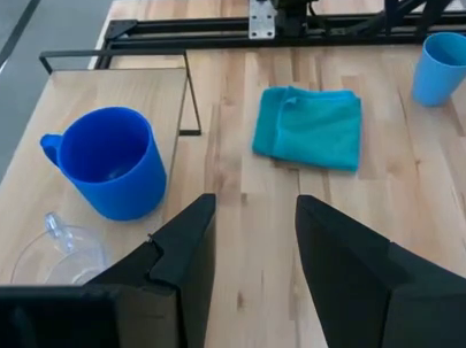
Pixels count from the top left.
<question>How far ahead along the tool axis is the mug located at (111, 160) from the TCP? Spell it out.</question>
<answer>twenty-seven centimetres</answer>
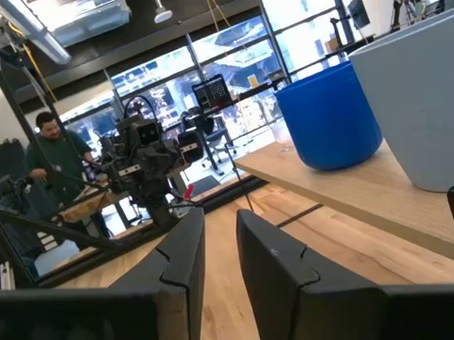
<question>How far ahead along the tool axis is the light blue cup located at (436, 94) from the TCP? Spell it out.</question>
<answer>seven centimetres</answer>
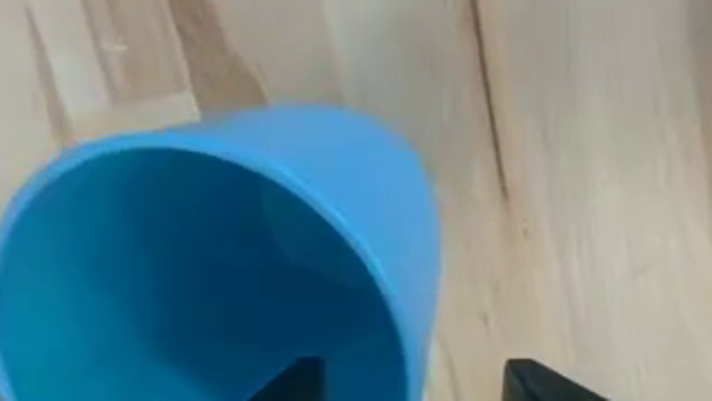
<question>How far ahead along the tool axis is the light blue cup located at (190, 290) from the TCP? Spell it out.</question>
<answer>six centimetres</answer>
